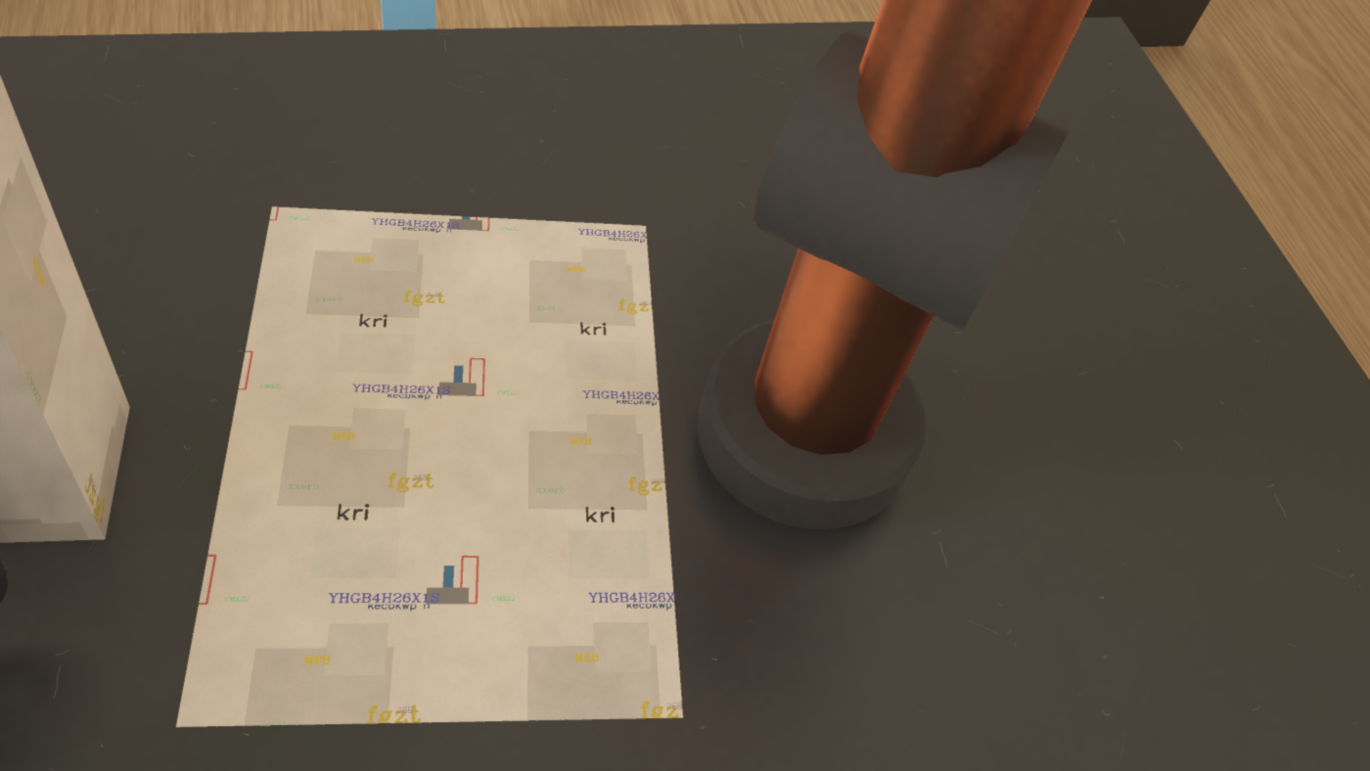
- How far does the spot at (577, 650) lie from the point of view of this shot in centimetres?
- ~52.6cm
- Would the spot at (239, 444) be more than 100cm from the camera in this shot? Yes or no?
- no
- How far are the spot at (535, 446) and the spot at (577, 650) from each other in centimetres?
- ~11.0cm
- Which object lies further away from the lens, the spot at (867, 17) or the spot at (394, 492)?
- the spot at (867, 17)
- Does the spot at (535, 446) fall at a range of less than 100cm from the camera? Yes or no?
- yes
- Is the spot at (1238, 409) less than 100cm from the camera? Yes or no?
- yes
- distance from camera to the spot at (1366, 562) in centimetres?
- ~62.2cm
